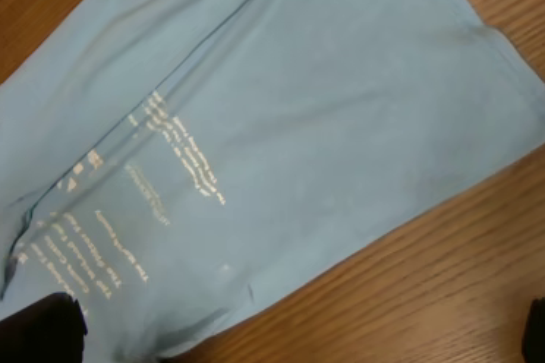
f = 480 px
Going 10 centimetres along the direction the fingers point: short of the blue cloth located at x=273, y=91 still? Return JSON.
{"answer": true}
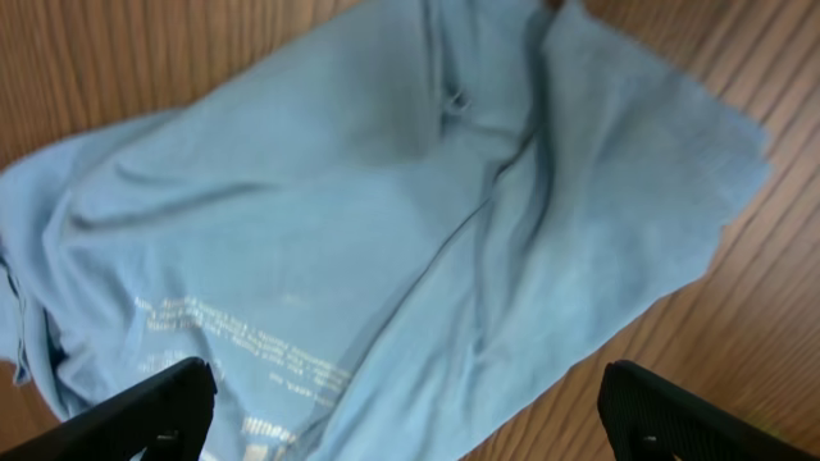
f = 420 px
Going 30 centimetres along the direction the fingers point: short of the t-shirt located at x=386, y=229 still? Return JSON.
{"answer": false}
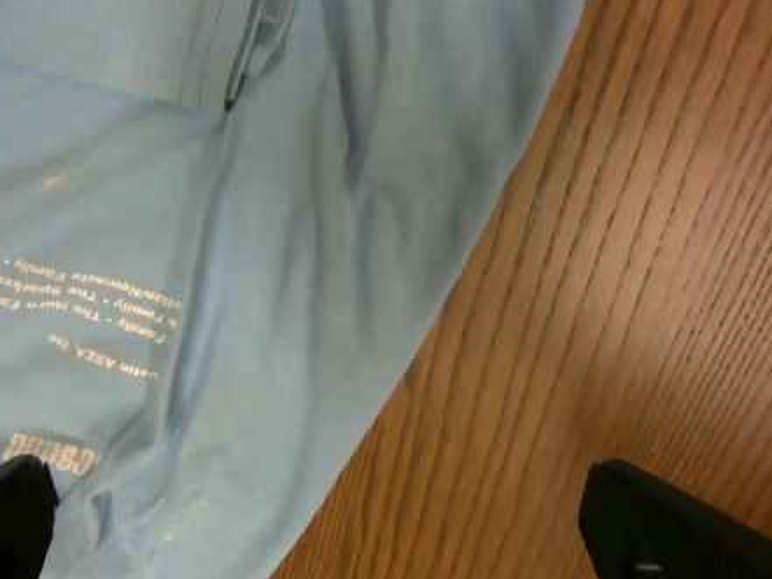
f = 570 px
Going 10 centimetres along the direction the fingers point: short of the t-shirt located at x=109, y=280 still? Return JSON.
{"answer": true}
